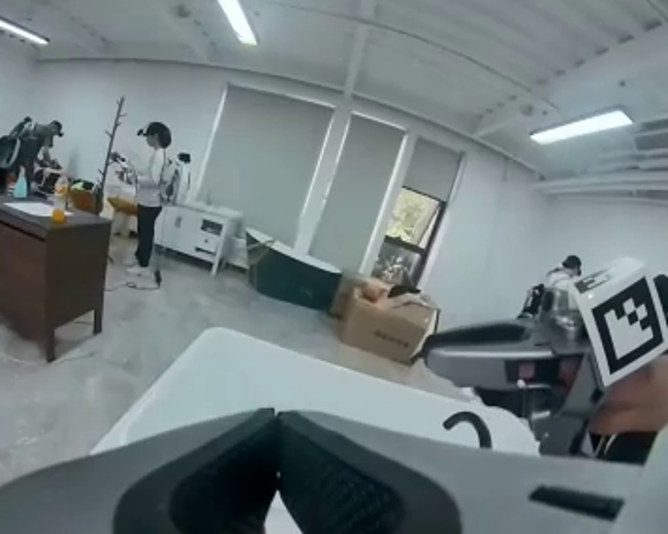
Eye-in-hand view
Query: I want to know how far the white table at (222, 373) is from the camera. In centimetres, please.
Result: About 103.1cm
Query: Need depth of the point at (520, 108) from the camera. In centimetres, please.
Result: About 256.0cm
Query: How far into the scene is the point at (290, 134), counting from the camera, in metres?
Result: About 3.830m
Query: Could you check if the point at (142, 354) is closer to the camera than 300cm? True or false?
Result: True
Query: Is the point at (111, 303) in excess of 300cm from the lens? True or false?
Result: False
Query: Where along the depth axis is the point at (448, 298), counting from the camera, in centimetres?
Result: About 426.6cm
